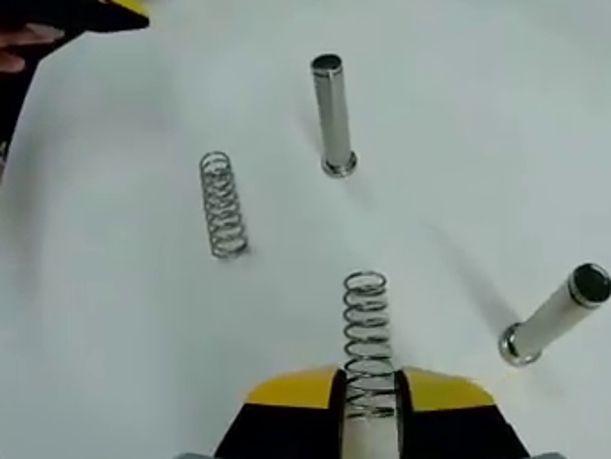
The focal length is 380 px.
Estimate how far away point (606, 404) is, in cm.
11.0
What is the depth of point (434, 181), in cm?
17.9
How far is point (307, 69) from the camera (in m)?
0.245
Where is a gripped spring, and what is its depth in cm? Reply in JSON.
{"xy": [368, 327], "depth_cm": 13.8}
